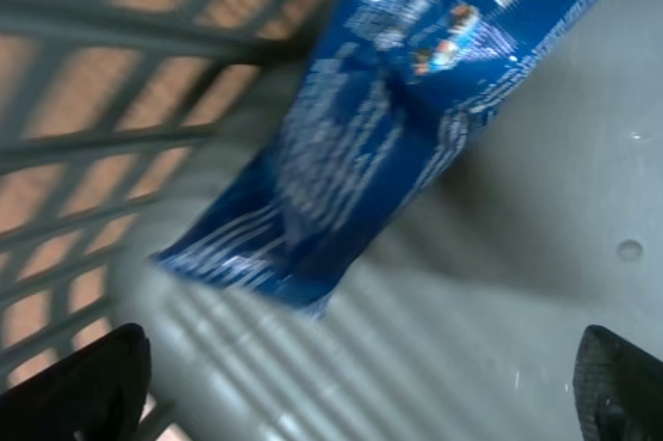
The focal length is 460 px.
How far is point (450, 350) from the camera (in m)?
0.166
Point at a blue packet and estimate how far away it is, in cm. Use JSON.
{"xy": [448, 21], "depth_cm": 10.4}
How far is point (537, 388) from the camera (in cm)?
16.0
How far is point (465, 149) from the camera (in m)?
0.145
